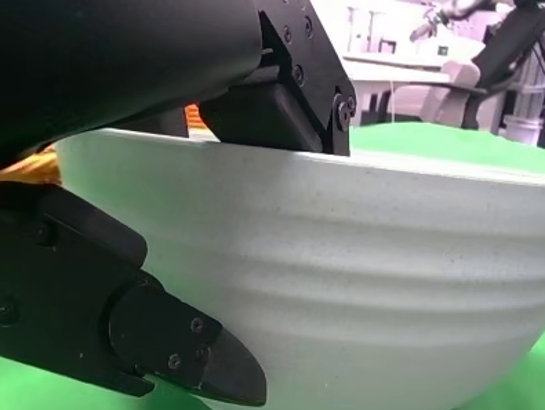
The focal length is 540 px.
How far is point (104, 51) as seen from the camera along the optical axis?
78 mm

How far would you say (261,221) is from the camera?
13.6 cm

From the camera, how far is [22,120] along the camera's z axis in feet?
0.238

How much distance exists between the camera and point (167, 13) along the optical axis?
8.5 centimetres

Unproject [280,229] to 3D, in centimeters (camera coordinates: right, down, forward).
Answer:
(0.2, 0.6, 13.5)

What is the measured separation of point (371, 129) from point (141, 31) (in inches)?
32.03

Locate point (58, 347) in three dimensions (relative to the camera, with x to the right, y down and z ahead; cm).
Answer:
(-4.1, 2.7, 10.3)

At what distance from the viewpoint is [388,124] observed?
0.906 m

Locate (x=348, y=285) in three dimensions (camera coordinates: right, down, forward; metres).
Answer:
(0.019, 0.021, 0.138)

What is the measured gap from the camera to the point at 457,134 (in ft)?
2.860

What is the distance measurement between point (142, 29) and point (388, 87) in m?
1.461

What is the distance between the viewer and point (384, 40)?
20.293 ft

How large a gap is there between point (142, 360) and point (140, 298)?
0.044 ft

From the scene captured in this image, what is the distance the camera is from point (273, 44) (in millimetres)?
135

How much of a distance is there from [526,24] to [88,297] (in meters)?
2.363

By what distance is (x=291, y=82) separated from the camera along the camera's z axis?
0.140 metres
